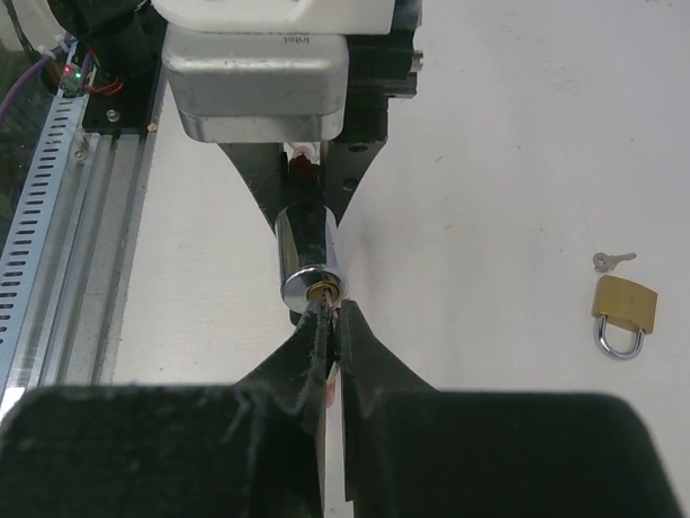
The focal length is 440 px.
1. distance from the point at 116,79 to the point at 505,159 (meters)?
0.441 meters
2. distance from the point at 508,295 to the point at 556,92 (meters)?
0.267 meters
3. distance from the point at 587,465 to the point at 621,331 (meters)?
0.429 meters
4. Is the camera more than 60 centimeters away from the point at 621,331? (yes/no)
No
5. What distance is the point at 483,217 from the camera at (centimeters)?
43.7 centimeters
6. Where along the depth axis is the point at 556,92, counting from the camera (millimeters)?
507 millimeters
